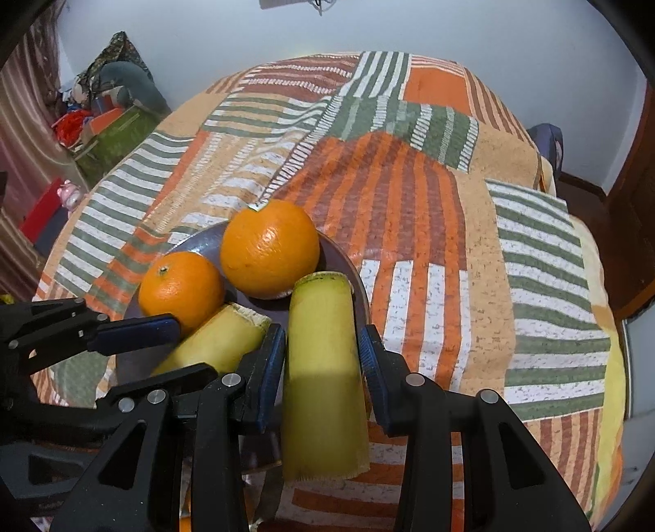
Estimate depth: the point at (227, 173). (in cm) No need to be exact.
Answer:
The point at (227, 173) sits about 29 cm away.
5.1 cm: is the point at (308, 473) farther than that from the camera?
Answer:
Yep.
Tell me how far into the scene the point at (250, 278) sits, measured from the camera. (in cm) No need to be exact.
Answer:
Maybe 14 cm.
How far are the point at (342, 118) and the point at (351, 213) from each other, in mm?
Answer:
roughly 192 mm
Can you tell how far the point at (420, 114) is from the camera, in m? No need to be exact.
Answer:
Roughly 0.27 m from the viewpoint.
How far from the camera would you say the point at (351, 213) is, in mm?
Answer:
I'd estimate 200 mm.
